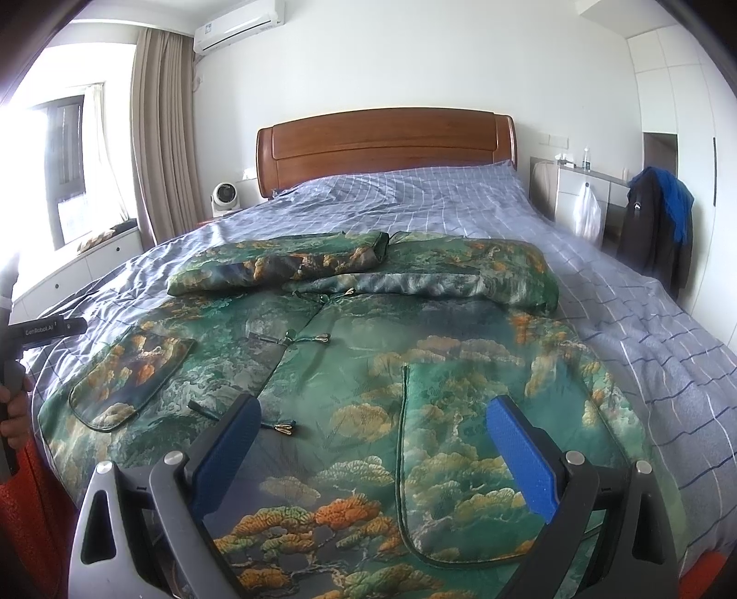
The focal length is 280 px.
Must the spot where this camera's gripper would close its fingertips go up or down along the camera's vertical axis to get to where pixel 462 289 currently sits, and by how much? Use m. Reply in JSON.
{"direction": "up", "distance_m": 0.066}

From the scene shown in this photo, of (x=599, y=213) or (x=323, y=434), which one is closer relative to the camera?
(x=323, y=434)

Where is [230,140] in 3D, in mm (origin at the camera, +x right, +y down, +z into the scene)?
(-1202, -1502, 1856)

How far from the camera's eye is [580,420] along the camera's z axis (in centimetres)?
13.4

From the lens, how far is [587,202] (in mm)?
1239

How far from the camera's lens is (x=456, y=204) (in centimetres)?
111.8

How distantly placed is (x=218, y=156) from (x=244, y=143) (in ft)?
1.00

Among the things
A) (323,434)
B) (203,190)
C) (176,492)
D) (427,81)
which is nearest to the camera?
(176,492)

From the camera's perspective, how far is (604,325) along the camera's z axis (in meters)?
0.27

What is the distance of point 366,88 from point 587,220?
175.0 centimetres

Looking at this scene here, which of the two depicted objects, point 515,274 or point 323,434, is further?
point 515,274

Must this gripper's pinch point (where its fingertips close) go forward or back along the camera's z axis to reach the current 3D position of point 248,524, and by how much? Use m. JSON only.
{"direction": "back", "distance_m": 0.027}

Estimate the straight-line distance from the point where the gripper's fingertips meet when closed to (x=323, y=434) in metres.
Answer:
0.05

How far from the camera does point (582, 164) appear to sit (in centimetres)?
138.6

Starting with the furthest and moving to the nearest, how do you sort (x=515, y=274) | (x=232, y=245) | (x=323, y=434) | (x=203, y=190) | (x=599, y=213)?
(x=203, y=190) → (x=599, y=213) → (x=232, y=245) → (x=515, y=274) → (x=323, y=434)

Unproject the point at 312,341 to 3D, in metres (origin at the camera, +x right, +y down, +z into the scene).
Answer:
(-0.051, 0.021, 0.239)

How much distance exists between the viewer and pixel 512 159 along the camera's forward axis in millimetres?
1541

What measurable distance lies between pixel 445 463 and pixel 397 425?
39 millimetres

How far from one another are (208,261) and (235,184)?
2.14 meters

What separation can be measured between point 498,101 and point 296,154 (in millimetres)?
1534

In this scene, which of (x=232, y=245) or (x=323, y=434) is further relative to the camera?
(x=232, y=245)

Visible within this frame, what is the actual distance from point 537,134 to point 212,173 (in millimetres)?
2693

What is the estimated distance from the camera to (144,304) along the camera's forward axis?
1.297ft

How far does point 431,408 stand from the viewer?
0.17m

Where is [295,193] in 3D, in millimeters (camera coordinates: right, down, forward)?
(-460, -741, 1550)

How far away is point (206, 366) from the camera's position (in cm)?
21.7

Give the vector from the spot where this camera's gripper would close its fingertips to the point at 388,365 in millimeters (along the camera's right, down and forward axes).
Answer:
(12, -1, 77)
